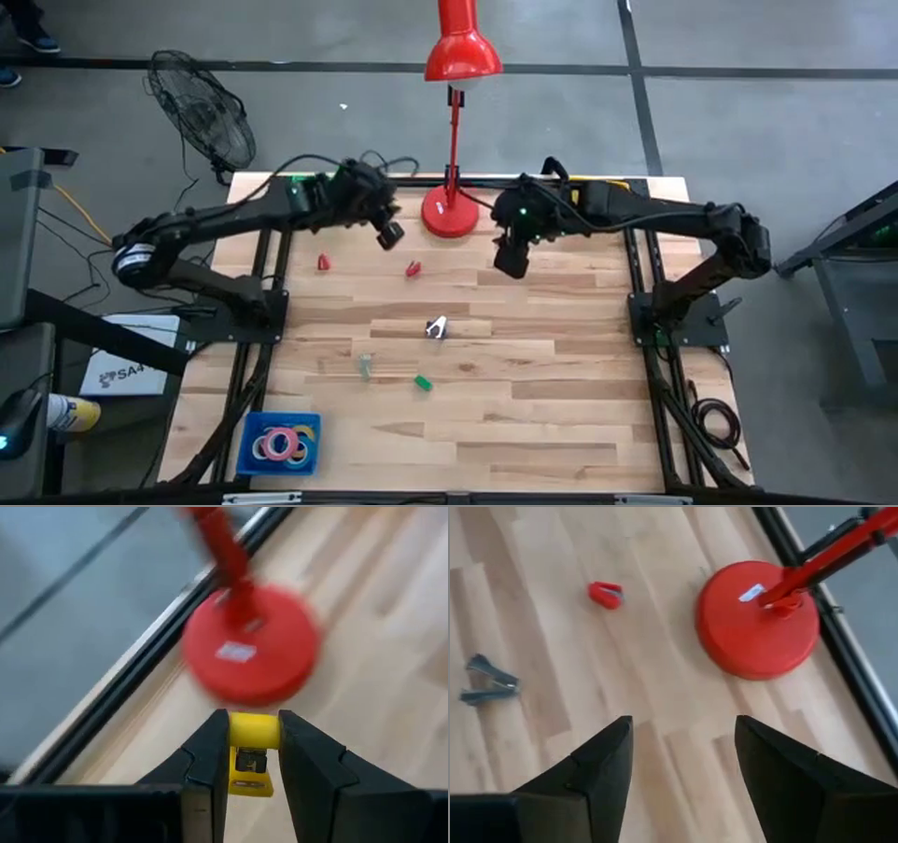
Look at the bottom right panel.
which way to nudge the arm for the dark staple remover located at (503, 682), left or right Left.
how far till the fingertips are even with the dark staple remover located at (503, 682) Roughly 19.4 cm.
